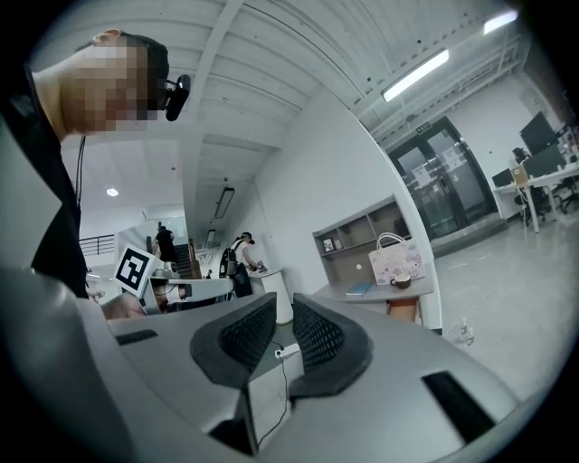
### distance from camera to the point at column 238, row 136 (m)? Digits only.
1.51

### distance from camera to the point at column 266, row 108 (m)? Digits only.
1.35

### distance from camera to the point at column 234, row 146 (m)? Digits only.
1.78

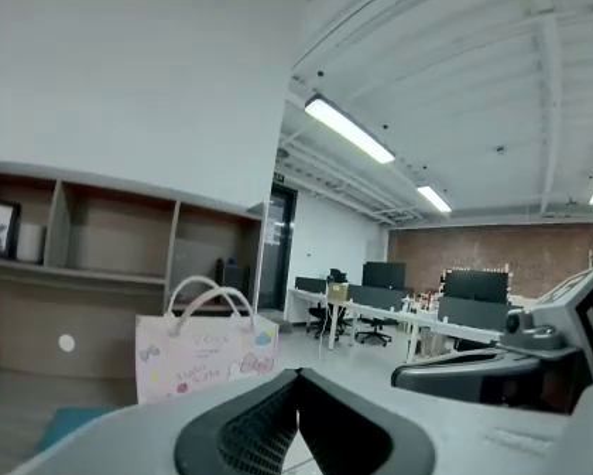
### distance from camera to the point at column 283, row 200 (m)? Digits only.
3.94

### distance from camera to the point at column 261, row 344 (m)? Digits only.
0.52

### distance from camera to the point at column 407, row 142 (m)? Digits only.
2.50

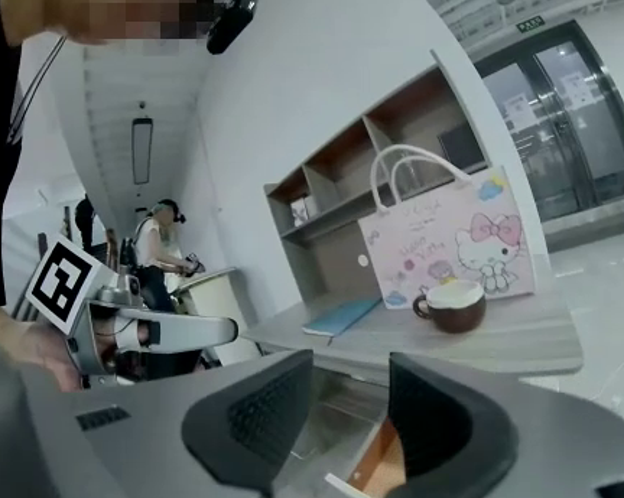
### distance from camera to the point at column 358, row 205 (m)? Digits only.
0.77

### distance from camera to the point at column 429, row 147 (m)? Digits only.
0.56

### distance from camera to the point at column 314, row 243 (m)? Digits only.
1.07

